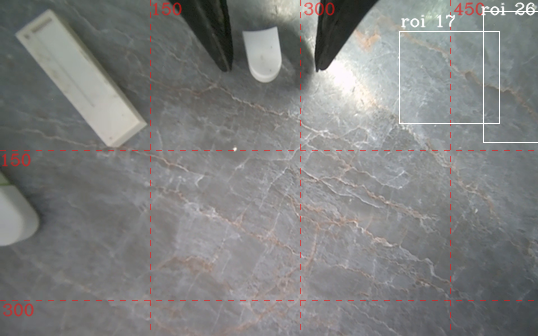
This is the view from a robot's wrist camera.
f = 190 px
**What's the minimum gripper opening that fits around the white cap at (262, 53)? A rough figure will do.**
It's about 2 centimetres across.

